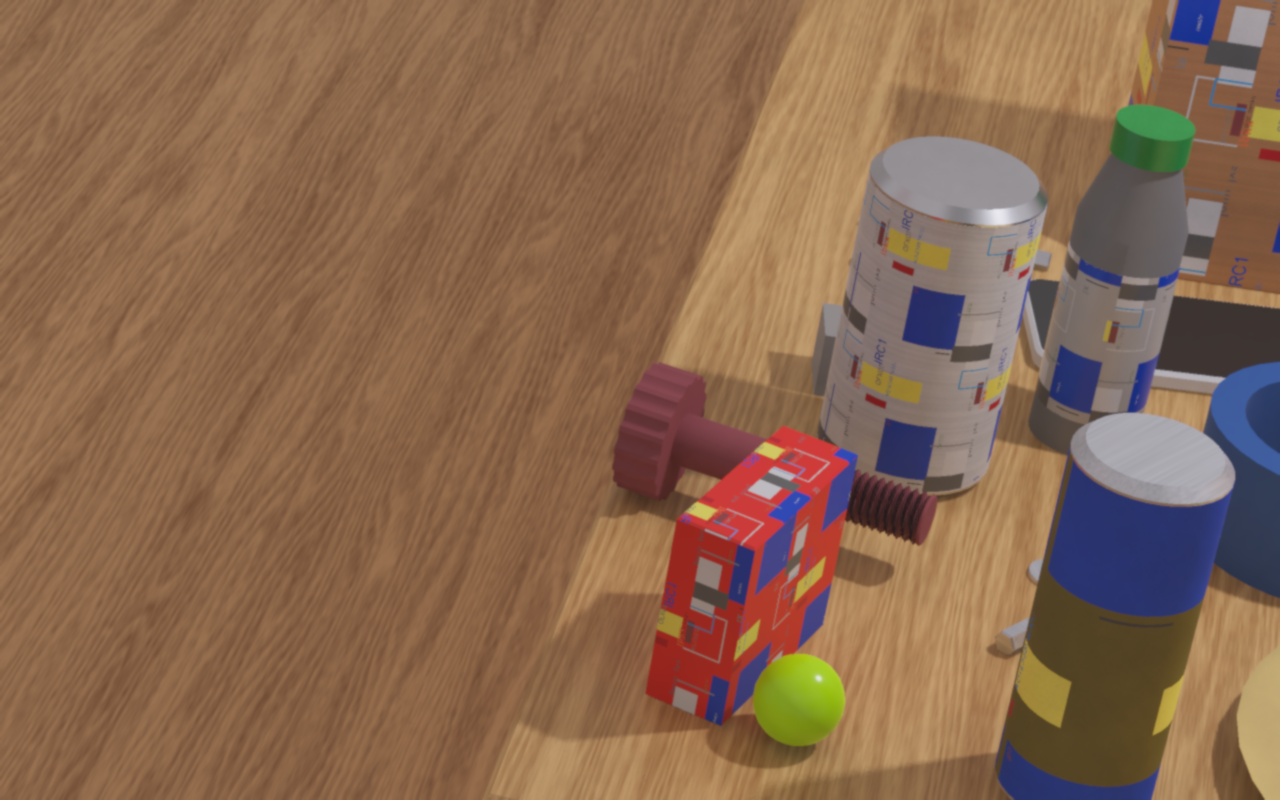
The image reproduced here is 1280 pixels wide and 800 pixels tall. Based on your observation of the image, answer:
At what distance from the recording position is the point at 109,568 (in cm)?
251.7

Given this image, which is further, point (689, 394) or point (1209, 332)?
point (1209, 332)

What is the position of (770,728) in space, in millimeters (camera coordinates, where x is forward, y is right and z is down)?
(1298, 43, 109)

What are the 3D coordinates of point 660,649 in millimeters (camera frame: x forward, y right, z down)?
(1312, 7, 83)

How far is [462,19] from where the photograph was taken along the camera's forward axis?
3.337m

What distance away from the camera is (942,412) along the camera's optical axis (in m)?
1.442

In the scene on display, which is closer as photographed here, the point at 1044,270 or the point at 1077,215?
the point at 1077,215

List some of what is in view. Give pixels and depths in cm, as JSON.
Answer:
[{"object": "can", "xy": [932, 311], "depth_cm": 142.1}, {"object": "bottle", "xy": [1116, 279], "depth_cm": 147.2}]

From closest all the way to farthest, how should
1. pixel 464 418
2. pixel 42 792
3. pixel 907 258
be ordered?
pixel 907 258 → pixel 42 792 → pixel 464 418

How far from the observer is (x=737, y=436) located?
1.417 metres

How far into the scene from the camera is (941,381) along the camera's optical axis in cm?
143.5

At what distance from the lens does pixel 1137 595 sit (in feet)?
4.071

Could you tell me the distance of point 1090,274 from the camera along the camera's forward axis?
1.477 m

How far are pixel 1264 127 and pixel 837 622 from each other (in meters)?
0.360

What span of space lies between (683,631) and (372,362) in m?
1.513

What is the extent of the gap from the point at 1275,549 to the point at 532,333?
1476mm

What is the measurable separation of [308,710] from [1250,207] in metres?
0.938

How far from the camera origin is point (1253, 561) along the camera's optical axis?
144.1cm
